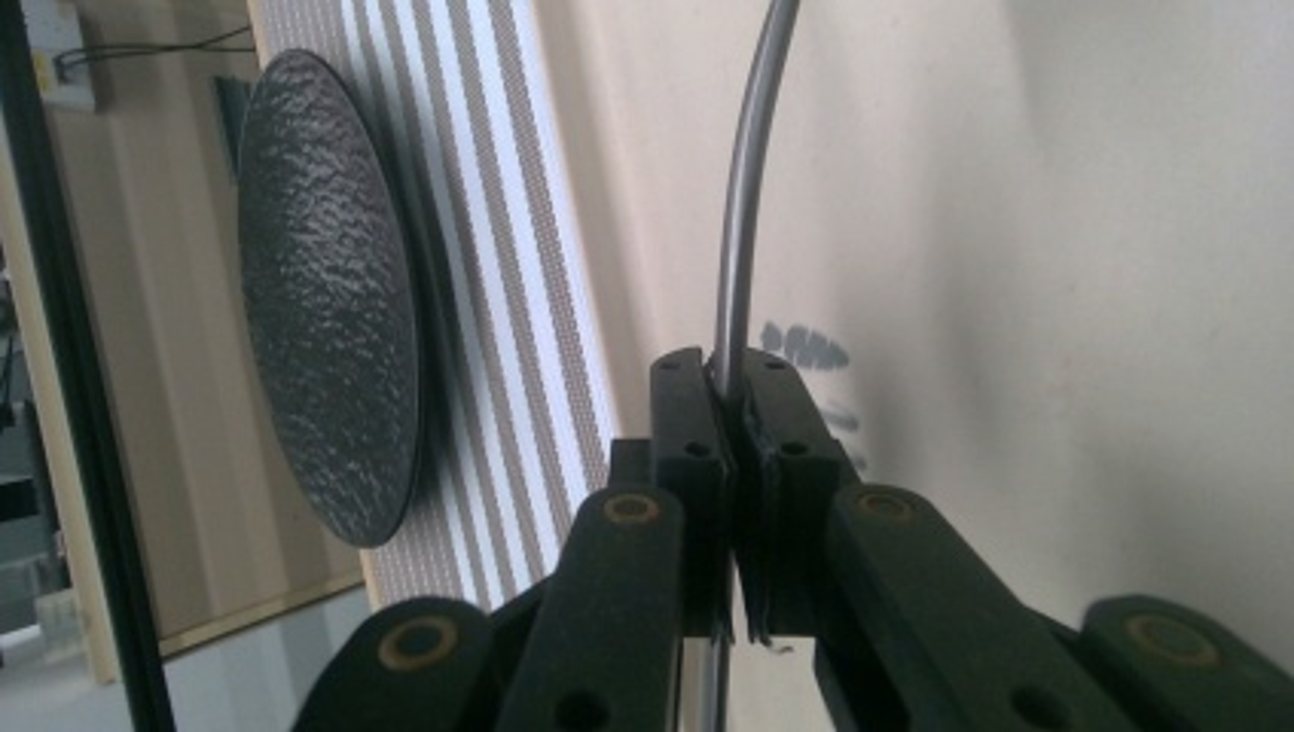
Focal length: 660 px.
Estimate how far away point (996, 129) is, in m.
0.101
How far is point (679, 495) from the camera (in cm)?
7.8
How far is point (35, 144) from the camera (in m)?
0.838
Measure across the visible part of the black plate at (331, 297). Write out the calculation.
Actual span ≈ 19.8 cm
Opposite edges: (292, 52), (368, 543)
Span in pixels = √((368 − 292)² + (543 − 52)²) = 497 px
